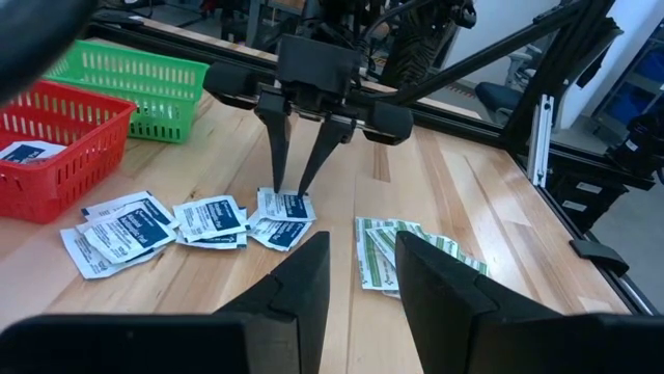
[INFO] the small white packet at (284, 207) len (inches): 2.0
[INFO] Distance (the green basket at (150, 79), the small white packet at (284, 207)) (inches): 9.5
[INFO] depth of the green basket at (150, 79) (inches): 15.5
